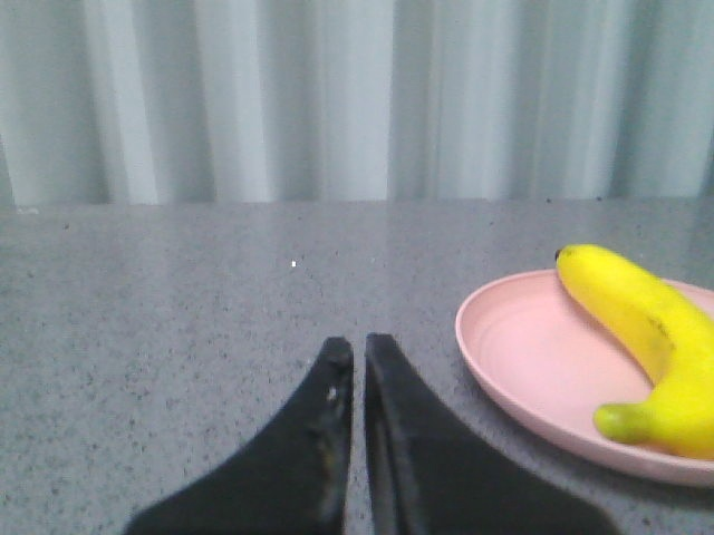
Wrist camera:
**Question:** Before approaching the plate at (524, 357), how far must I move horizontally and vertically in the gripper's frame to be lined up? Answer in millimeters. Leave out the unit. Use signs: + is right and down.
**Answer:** [109, 117]

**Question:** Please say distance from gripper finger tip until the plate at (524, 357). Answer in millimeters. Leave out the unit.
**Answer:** 259

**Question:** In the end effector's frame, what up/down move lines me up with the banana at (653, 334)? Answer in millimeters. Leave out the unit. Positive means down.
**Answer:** 83

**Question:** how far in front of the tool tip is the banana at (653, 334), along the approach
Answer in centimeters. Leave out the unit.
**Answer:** 17.3

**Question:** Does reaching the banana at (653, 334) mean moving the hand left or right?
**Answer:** right

